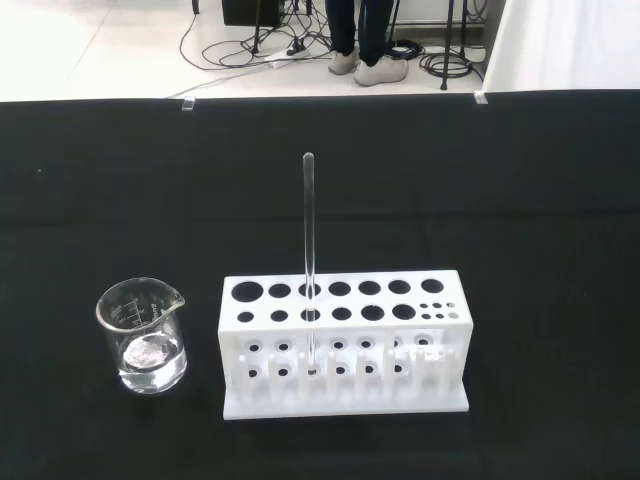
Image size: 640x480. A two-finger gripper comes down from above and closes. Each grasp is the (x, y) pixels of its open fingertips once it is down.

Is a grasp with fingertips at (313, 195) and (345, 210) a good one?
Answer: No

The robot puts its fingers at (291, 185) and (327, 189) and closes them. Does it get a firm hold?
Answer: Yes

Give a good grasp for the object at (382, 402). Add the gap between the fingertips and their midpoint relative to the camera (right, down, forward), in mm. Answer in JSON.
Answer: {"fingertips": [[295, 196], [330, 186]], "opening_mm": 31, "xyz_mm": [-7, -39, 477]}

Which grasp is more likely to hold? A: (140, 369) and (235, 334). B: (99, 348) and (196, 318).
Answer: B

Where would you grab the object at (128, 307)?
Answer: [[94, 337], [193, 307]]

